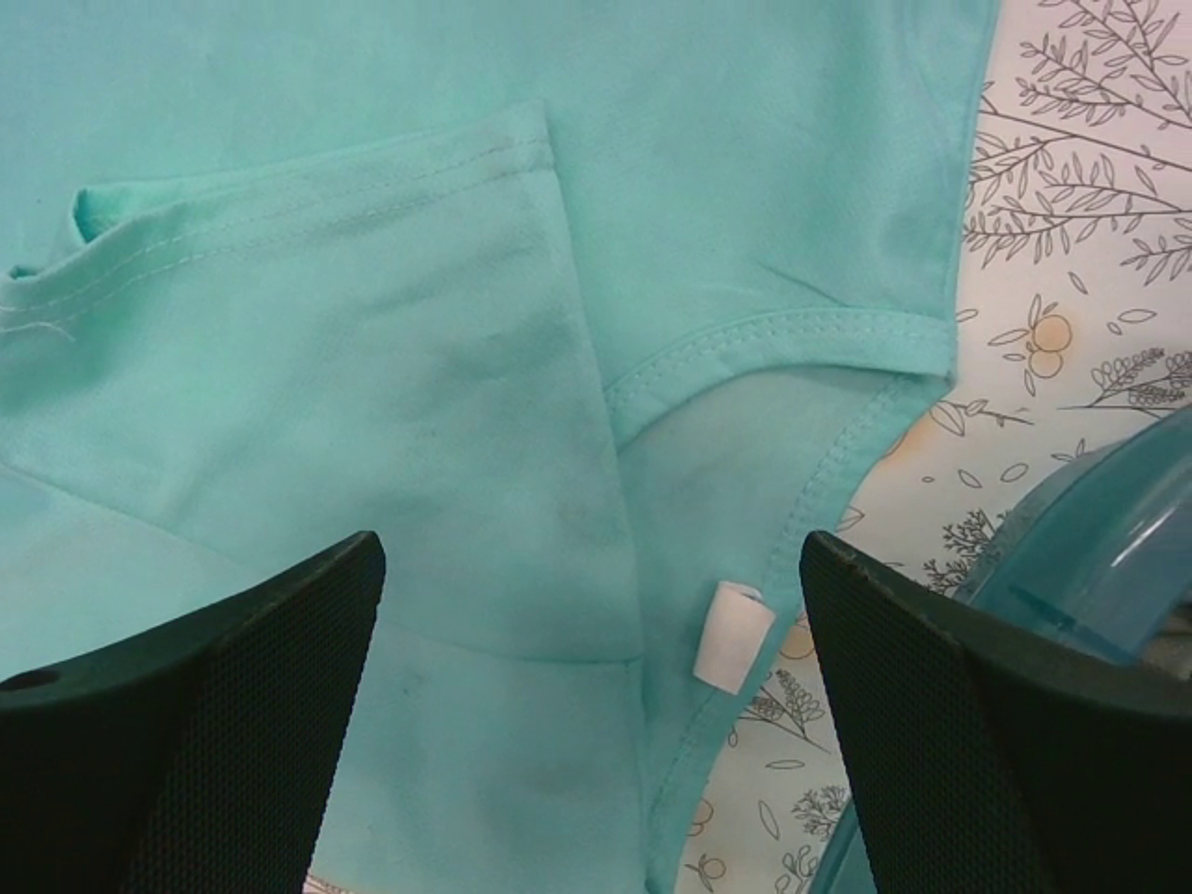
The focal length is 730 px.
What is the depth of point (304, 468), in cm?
20.1
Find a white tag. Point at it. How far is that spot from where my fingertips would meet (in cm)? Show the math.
Where the fingertips would meet: at (589, 549), depth ≈ 14.9 cm
White tag: at (738, 623), depth ≈ 19.5 cm
Ahead = object depth − fingertip depth = 19.5 − 14.9 = 4.6 cm
Right of the fingertips ≈ 3.9 cm
Down from the fingertips ≈ 2.6 cm
Total distance = √(ahead² + right² + down²) = √(4.6² + 3.9² + 2.6²) = 6.6 cm
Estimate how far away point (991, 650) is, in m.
0.086
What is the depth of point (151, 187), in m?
0.189
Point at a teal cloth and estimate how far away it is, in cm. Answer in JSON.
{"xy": [257, 364], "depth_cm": 19.6}
